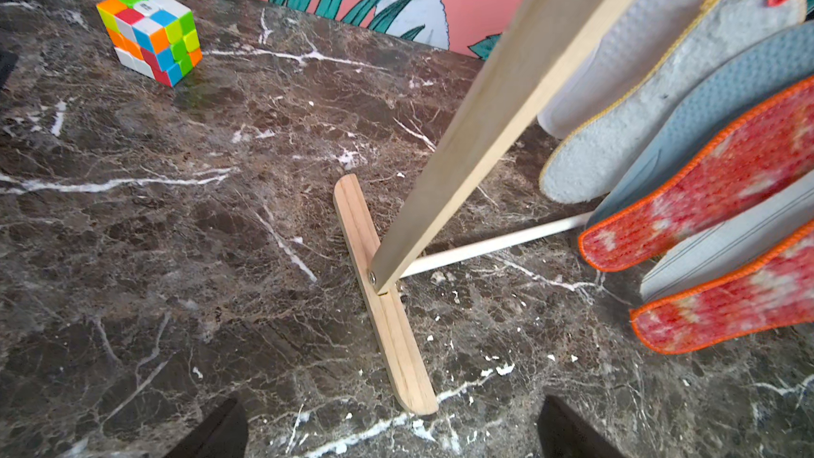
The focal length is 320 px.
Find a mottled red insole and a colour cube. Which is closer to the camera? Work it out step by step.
Mottled red insole: at (762, 152), depth ≈ 24.1 cm
Colour cube: at (148, 23), depth ≈ 29.8 cm
Comparison: 24.1 < 29.8
Closer to the camera: mottled red insole
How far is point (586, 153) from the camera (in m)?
0.35
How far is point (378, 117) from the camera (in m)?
0.41
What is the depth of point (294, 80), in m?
0.40
